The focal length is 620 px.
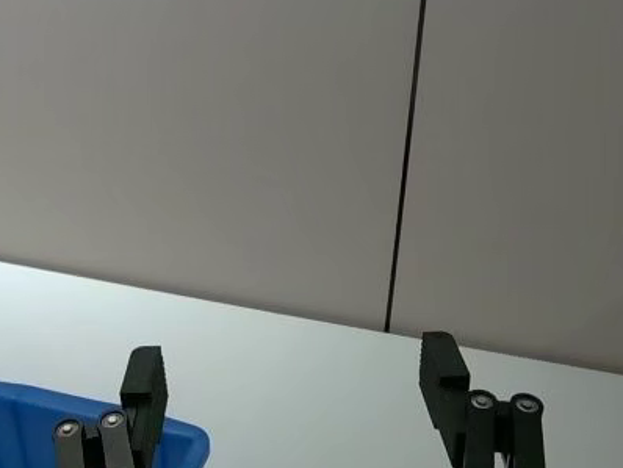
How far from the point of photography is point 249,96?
52.8 cm

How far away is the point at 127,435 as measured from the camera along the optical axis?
14.5 centimetres

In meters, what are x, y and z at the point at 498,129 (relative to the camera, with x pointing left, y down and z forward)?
(-0.146, -0.083, 0.490)

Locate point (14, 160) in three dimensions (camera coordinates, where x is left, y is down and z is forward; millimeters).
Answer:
(309, -77, 619)

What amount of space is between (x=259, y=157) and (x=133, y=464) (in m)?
0.427

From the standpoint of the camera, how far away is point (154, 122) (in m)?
0.562

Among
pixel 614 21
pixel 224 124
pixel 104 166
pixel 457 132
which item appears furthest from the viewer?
pixel 104 166

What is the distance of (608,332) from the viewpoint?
53.9 centimetres

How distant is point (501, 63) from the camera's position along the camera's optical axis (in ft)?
1.535

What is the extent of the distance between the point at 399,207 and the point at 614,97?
18.4 cm

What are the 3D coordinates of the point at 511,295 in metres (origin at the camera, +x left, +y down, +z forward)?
(-0.172, 0.052, 0.547)

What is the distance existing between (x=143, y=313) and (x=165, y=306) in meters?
0.024

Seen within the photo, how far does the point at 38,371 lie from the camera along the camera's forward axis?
1.642 feet

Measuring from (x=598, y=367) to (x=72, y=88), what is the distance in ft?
1.771

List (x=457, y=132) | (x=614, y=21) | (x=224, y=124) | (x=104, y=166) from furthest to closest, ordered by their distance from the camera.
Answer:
(x=104, y=166) > (x=224, y=124) > (x=457, y=132) > (x=614, y=21)

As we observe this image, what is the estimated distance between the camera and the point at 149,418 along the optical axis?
155 millimetres

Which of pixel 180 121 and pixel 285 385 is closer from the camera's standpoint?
pixel 285 385

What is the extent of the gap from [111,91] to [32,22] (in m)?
0.099

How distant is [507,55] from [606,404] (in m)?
0.286

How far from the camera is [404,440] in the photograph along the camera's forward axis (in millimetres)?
461

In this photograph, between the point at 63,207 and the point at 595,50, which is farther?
the point at 63,207

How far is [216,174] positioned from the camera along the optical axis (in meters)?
0.568

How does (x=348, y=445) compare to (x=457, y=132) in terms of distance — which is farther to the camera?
(x=457, y=132)
